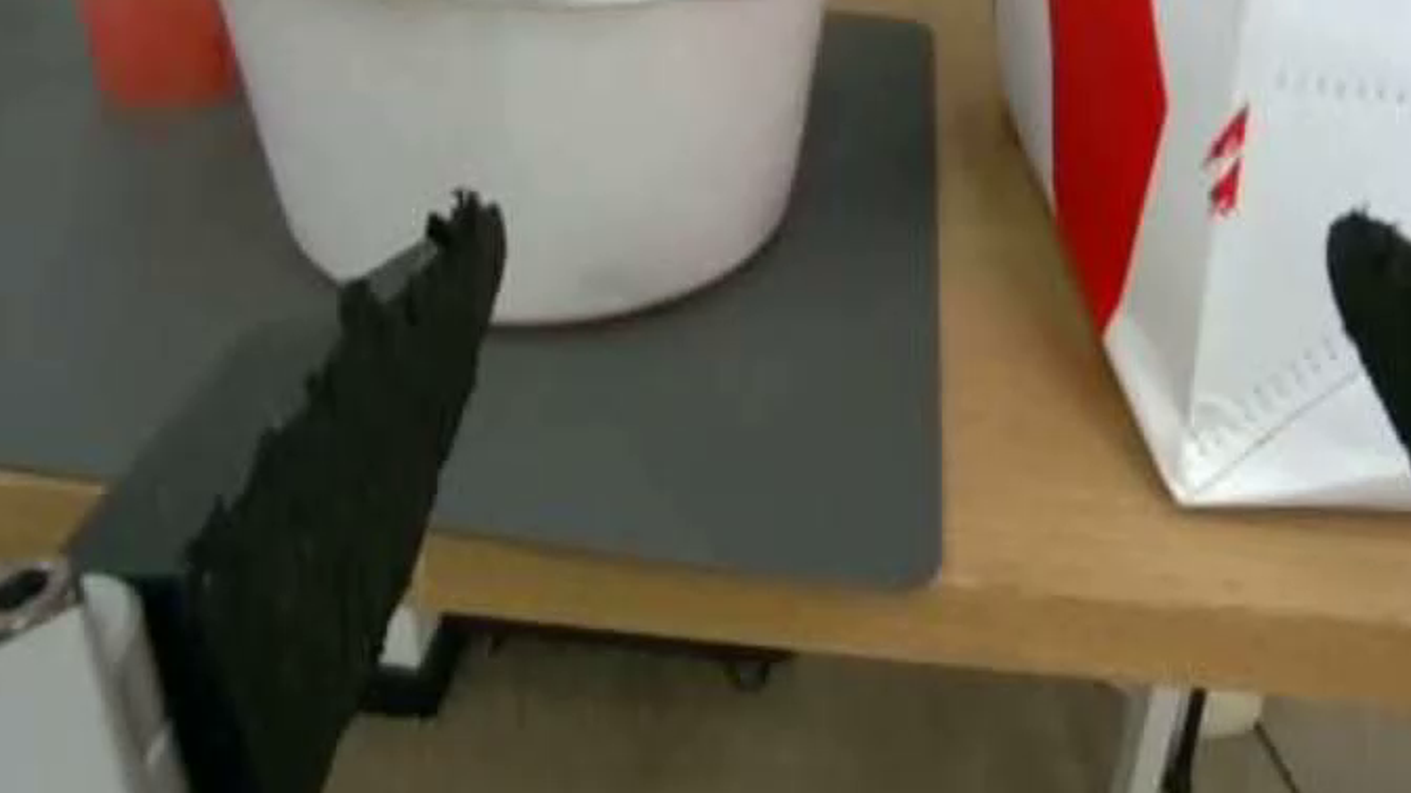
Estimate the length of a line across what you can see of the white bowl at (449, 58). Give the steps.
Real size ≈ 18.2 cm
Endpoints: (233, 34), (805, 98)
Size in the image = √((805 − 233)² + (98 − 34)²) = 576 px
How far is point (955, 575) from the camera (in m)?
0.28
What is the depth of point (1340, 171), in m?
0.27
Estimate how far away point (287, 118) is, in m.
0.32
